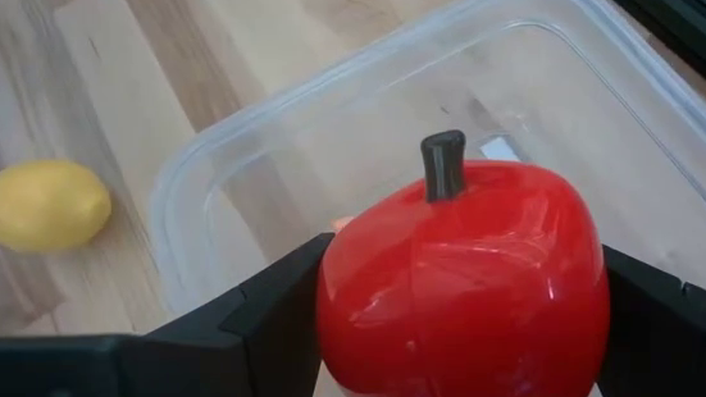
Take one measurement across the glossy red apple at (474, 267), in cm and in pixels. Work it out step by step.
Real span ≈ 5.0 cm
Endpoints: (322, 267), (602, 267)
Span in the image = 602 − 322 = 280 px
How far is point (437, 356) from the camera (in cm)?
6.2
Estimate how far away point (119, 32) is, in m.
0.254
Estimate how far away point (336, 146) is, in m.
0.212
